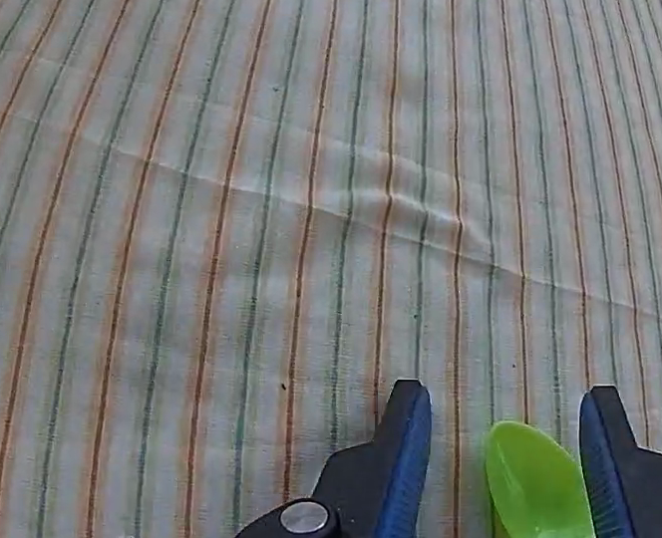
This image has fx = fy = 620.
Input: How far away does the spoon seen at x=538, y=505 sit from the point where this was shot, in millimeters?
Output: 121 mm.
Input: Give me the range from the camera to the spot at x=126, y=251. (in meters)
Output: 0.122 m.
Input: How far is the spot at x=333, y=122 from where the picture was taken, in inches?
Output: 5.8 in.
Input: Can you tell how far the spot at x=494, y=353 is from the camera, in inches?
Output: 5.4 in.
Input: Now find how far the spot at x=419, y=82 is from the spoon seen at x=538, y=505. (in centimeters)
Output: 11.1 cm.
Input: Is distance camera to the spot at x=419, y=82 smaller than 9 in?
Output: Yes.
